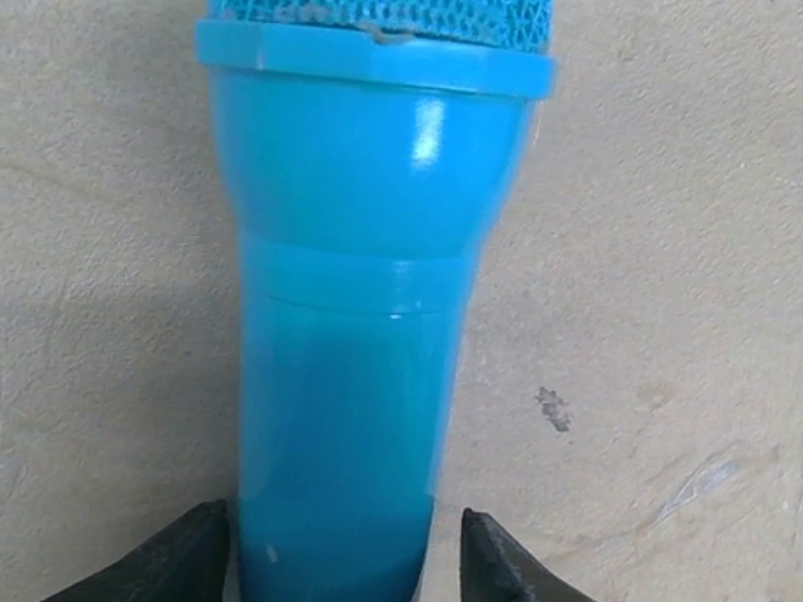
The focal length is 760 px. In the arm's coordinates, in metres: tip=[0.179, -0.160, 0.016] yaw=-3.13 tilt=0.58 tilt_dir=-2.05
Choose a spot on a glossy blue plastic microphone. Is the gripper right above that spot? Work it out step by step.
Glossy blue plastic microphone: at (381, 69)
Where the gripper would land: (344, 525)
Error right in the picture ≈ -0.005 m (as if seen from straight overhead; perspective puts the point's pixel right of the landing spot)
Error up in the picture ≈ 0.079 m
Picture right, in the arm's axes = (cos(yaw), sin(yaw)) = (cos(-3.13), sin(-3.13)) = (-1.000, -0.012)
Picture up, in the arm's axes = (-sin(yaw), cos(yaw)) = (0.012, -1.000)
Move = error right · picture right + error up · picture up = -0.005 · (-1.000, -0.012) + 0.079 · (0.012, -1.000) = (0.006, -0.079) m
Goal = tip + move = (0.179, -0.160) + (0.006, -0.079) = (0.185, -0.239) m
Length of the move = √(0.006² + (-0.079)²) = 0.079 m
Lined up (within 0.02 m)? 0.079 ≥ 0.02, so no
